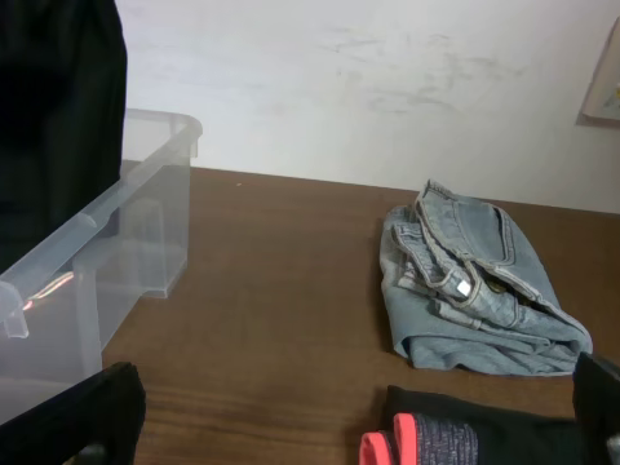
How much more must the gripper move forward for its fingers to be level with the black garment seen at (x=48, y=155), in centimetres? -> 16.2
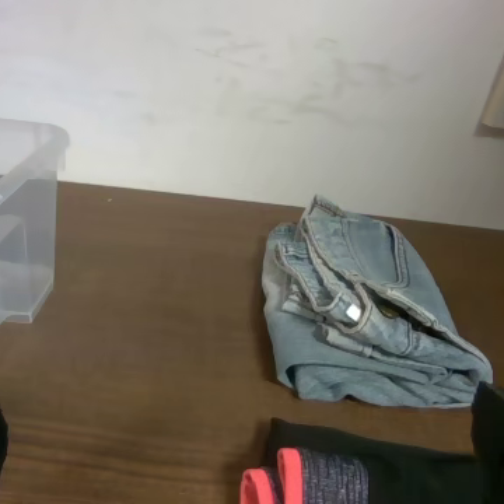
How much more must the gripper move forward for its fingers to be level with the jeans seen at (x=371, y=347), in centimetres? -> 21.8
